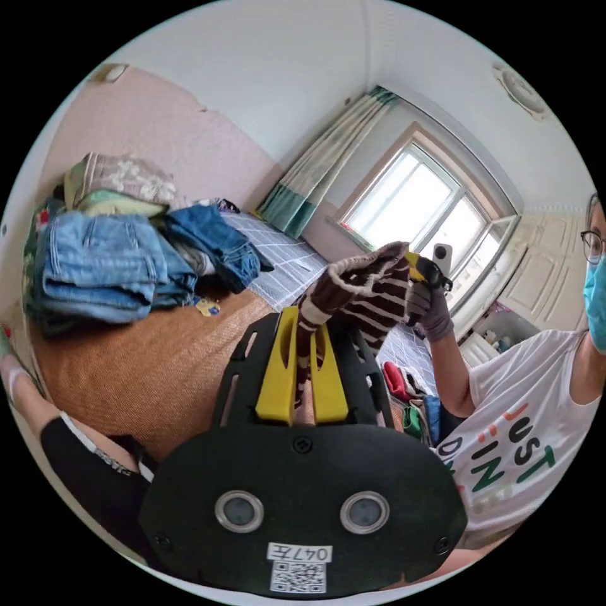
Depth reading at the surface at 149,338? No need to be exact.
1ft
Distance of the surface at 379,206 from camera < 4.5ft?
No
How far is the surface at 149,338 away from the surface at 216,178? No need to be exact.
5ft
how far apart the surface at 201,367 and the surface at 385,184
No need to be exact.
11ft
